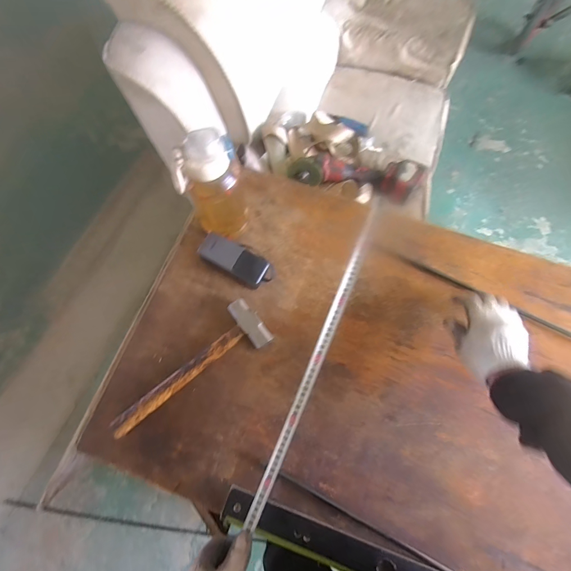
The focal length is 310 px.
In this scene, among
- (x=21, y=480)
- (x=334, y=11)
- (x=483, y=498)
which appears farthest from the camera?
(x=334, y=11)

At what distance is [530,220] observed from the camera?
153.2cm

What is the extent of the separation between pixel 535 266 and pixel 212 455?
0.719 meters

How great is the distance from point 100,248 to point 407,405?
5.051ft

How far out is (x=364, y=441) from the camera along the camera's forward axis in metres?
0.546

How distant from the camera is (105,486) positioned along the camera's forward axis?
45.71 inches

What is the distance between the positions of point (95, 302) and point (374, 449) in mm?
1394

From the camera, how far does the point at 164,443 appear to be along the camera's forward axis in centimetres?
53.9

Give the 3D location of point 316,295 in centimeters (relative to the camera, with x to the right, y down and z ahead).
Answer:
(6.2, 2.1, 62.5)

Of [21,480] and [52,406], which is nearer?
[21,480]

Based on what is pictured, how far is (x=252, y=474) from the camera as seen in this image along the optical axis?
0.529 m

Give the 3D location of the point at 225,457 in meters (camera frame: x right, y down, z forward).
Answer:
(-0.103, 0.294, 0.536)

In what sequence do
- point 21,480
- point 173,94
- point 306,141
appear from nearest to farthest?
point 173,94, point 306,141, point 21,480

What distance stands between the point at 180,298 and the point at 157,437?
0.251 meters

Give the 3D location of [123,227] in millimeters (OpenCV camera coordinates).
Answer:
(-813, -292, 1568)

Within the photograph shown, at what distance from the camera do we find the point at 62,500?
1146mm

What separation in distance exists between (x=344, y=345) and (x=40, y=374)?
138.0 cm

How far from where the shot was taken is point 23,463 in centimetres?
118.1

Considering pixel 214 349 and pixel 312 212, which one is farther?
pixel 312 212

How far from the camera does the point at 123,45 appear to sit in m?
0.717

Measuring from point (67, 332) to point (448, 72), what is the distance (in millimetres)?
1966

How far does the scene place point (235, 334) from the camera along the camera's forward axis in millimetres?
573
